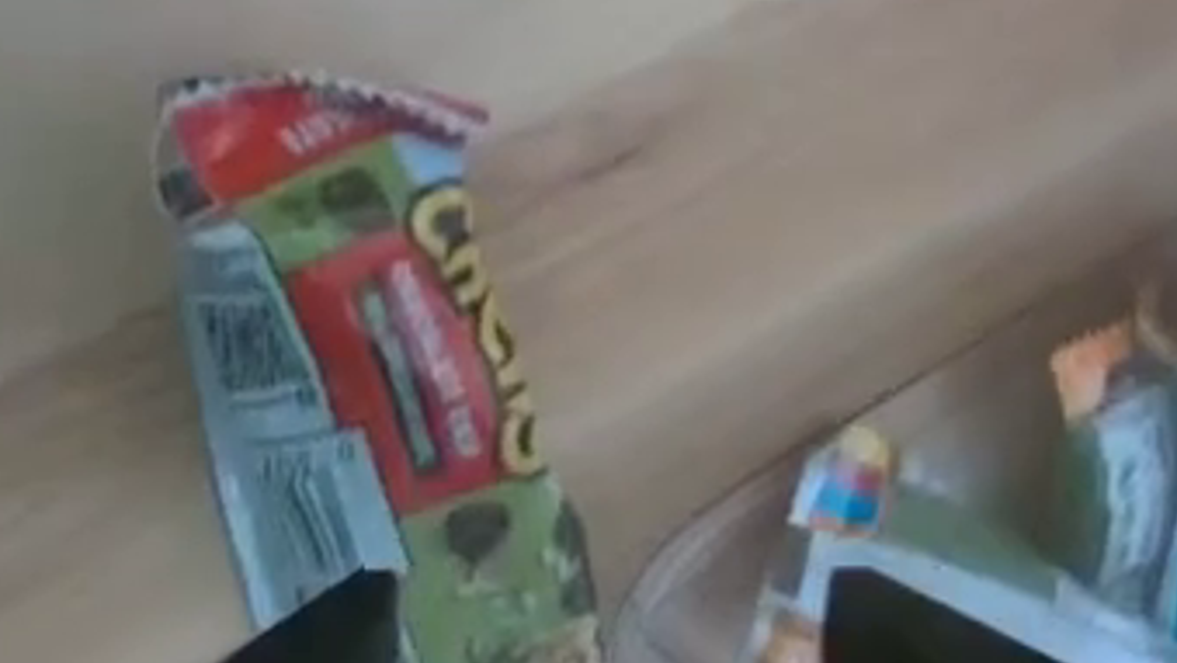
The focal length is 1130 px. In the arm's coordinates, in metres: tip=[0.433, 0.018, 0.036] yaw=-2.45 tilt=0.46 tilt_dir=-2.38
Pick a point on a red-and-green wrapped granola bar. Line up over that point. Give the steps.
Red-and-green wrapped granola bar: pixel (401, 539)
Going straight down, the gripper lands at: (523, 533)
Gap right in the image ~ -0.014 m
Gap up in the image ~ 0.002 m
Image right, in the arm's axes = (cos(yaw), sin(yaw)) = (cos(-2.45), sin(-2.45)) = (-0.770, -0.638)
Image up, in the arm's axes = (-sin(yaw), cos(yaw)) = (0.638, -0.770)
Move = gap right * image right + gap up * image up = -0.014 * (-0.770, -0.638) + 0.002 * (0.638, -0.770) = (0.012, 0.007) m
Target = tip + move = (0.433, 0.018) + (0.012, 0.007) = (0.445, 0.025) m
Length of the move = sqrt(0.012**2 + 0.007**2) = 0.014 m
Lined up before the move (within 0.02 m)? 0.014 < 0.02, so yes
